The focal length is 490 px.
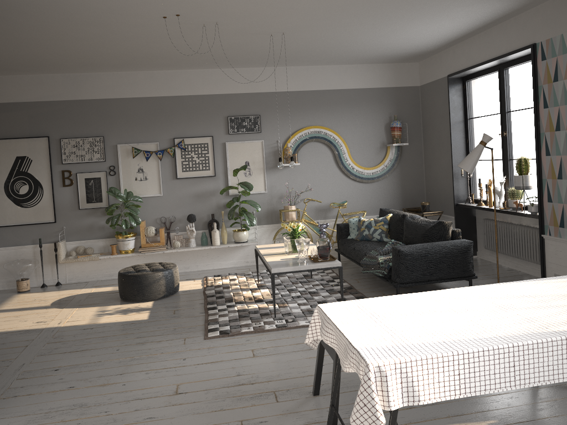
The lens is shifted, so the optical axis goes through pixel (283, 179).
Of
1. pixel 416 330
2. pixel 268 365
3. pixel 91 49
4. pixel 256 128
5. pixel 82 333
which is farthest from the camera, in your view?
pixel 256 128

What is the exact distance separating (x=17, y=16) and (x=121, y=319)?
311 centimetres

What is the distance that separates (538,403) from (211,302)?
3.46 meters

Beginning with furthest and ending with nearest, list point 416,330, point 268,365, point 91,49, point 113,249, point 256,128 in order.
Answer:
point 256,128 > point 113,249 > point 91,49 > point 268,365 > point 416,330

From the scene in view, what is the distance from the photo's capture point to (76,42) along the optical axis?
5.38 m

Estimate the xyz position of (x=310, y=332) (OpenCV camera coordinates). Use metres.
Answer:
(0.14, 0.81, 2.59)

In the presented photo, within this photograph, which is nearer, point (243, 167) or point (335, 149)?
point (243, 167)

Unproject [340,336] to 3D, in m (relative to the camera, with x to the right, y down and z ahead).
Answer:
(0.25, 0.70, 2.18)

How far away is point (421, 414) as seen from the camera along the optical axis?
292 cm

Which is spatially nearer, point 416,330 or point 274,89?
point 416,330

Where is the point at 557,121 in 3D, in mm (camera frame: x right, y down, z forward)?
(2757, -580, 4932)

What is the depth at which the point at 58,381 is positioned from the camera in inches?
146

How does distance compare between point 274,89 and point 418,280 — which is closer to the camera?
point 418,280

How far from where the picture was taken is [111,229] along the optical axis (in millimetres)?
7144

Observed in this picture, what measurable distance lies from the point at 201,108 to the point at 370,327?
222 inches

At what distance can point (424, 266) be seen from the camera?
504 centimetres

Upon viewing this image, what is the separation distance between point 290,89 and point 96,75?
2857 mm

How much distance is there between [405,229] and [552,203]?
1.63 m

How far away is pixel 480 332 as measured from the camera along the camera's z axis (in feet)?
6.77

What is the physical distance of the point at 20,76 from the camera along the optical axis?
6.88 meters

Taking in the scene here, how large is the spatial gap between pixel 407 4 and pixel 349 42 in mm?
1507

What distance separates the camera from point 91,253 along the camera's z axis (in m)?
6.96

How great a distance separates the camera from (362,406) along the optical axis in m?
1.80
